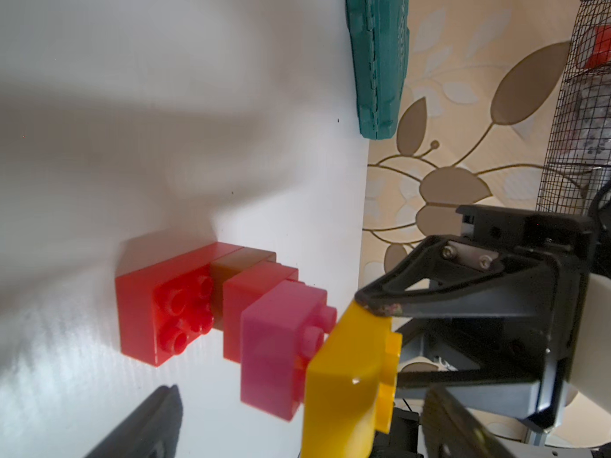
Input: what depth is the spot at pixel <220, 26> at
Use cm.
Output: 15.1 centimetres
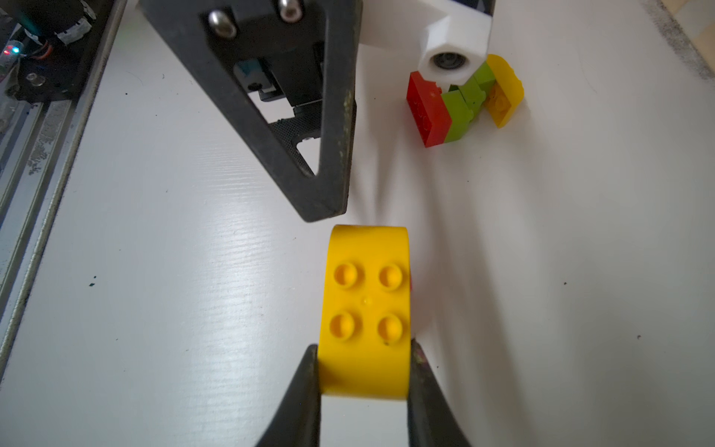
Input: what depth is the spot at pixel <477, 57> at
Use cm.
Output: 10.2 centimetres
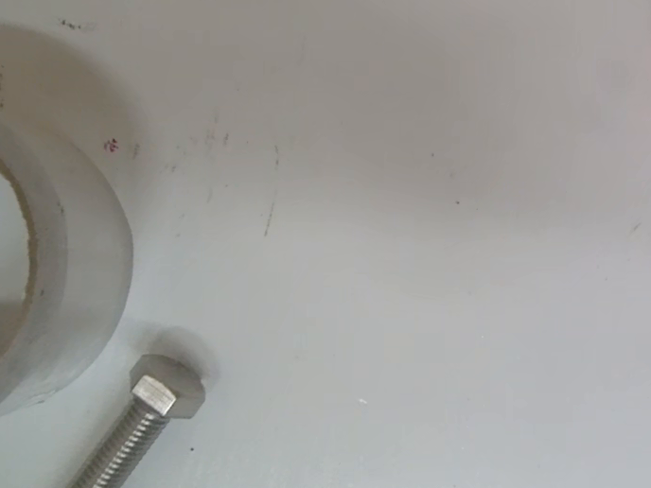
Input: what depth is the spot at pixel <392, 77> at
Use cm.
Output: 24.1 centimetres
